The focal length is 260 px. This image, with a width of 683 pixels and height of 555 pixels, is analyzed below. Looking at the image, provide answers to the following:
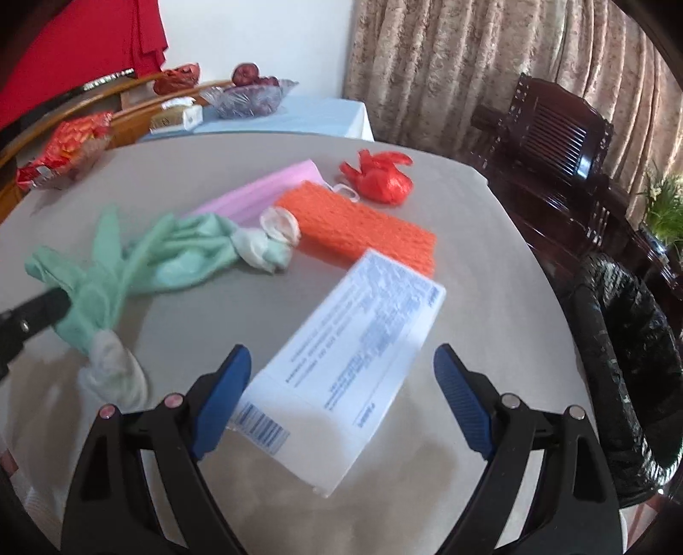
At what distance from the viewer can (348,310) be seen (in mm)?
133

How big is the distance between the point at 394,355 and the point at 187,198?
0.278 metres

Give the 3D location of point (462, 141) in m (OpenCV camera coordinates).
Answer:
(0.890, -1.039, 1.605)

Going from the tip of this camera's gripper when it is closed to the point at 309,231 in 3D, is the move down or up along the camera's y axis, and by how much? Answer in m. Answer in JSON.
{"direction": "up", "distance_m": 0.073}

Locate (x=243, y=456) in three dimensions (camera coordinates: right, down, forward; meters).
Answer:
(-0.049, 0.088, 0.102)

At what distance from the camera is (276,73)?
59.21 inches

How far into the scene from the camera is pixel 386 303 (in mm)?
139

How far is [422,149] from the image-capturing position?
1.857 metres

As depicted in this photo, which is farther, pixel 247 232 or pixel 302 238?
pixel 302 238

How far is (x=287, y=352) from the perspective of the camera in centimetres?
11.3

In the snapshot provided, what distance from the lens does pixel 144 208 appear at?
0.782ft

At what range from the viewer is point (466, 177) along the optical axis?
14.94 inches

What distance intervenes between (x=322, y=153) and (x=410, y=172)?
135 millimetres

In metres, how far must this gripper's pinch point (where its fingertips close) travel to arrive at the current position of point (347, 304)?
0.025

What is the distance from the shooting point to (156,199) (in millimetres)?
252

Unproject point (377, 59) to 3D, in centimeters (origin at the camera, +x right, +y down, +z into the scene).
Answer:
(28.6, -183.3, 157.7)

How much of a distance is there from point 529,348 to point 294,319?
179 mm

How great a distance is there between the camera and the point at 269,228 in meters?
0.177

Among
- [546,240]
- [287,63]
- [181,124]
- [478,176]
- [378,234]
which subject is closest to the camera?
[378,234]

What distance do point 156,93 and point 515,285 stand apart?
159.8cm

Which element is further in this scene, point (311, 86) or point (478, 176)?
point (311, 86)

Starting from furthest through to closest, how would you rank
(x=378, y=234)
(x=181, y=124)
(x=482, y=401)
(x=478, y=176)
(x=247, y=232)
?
(x=181, y=124), (x=478, y=176), (x=378, y=234), (x=247, y=232), (x=482, y=401)

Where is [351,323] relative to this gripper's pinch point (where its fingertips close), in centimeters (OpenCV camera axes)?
(0.3, -1.5, -0.2)

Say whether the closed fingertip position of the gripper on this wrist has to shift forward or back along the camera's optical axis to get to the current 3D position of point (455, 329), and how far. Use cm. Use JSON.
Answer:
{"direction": "forward", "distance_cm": 4.1}

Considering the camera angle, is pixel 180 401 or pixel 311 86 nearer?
pixel 180 401

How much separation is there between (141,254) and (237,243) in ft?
0.262

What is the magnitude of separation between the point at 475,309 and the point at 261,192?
0.216 m
